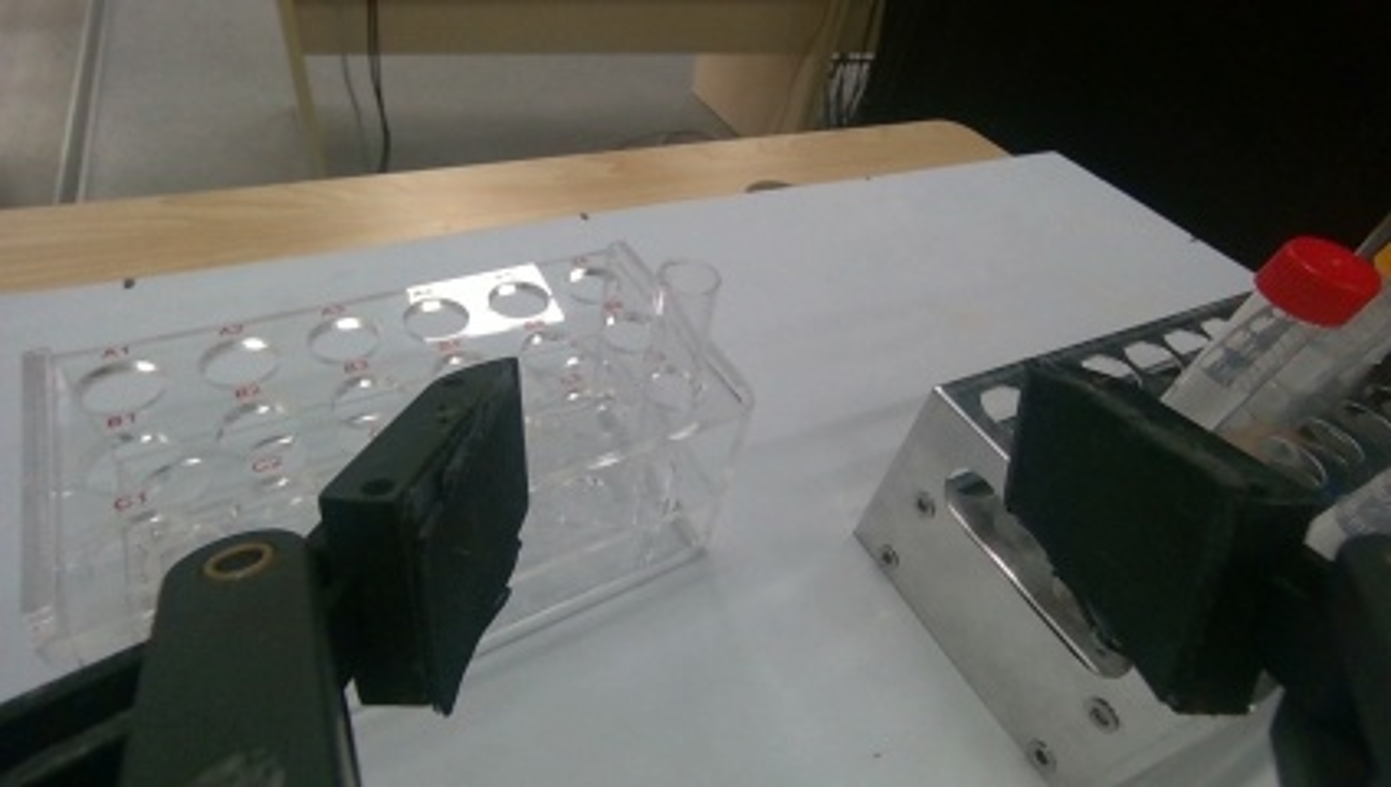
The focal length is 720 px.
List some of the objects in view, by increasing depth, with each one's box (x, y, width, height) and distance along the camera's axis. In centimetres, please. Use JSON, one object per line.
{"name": "clear acrylic tube rack", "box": [23, 243, 728, 423], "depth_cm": 15.2}
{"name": "clear test tube", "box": [1161, 236, 220, 194], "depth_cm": 16.2}
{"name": "clear test tube", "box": [650, 259, 72, 154], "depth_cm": 16.7}

